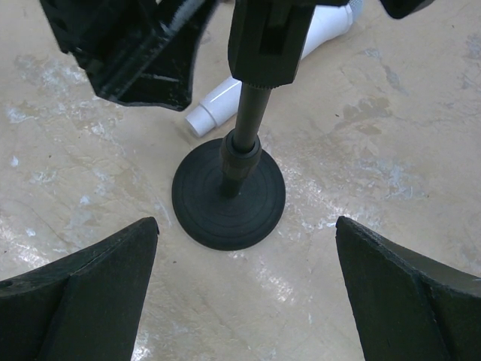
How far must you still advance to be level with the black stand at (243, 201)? around 0.119 metres
